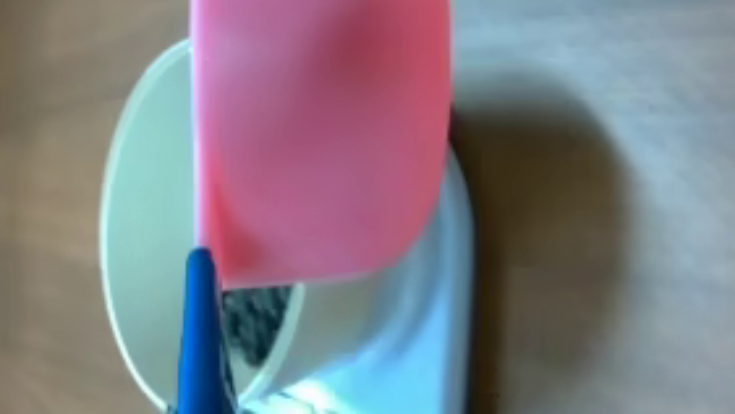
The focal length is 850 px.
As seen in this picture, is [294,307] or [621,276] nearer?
[294,307]

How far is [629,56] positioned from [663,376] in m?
0.117

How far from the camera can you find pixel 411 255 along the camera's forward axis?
1.193 ft

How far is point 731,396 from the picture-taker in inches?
12.13

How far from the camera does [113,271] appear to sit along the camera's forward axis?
0.426 meters

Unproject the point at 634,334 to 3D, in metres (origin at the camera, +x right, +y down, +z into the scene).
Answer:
(0.095, 0.045, 0.333)

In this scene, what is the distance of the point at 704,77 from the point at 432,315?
0.457 feet

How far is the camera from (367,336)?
374mm

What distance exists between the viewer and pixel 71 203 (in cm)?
70.5

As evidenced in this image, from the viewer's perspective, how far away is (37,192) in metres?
0.762

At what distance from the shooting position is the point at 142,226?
437 millimetres

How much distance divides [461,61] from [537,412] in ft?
0.502

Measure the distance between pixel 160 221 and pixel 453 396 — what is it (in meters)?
0.175

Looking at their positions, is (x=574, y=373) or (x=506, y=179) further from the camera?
(x=506, y=179)

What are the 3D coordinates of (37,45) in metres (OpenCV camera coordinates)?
(-0.320, -0.156, 0.778)

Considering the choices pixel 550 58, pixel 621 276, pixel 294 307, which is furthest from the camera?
pixel 550 58

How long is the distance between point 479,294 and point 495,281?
1.0 cm

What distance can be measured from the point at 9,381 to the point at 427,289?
582 mm

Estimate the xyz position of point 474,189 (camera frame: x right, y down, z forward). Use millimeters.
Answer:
(45, -8, 387)

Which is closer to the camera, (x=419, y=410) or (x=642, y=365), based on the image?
(x=642, y=365)

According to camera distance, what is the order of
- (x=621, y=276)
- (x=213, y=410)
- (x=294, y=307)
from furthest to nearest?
(x=621, y=276), (x=294, y=307), (x=213, y=410)

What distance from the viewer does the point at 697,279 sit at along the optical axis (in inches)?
12.48

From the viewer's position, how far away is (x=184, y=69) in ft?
1.296
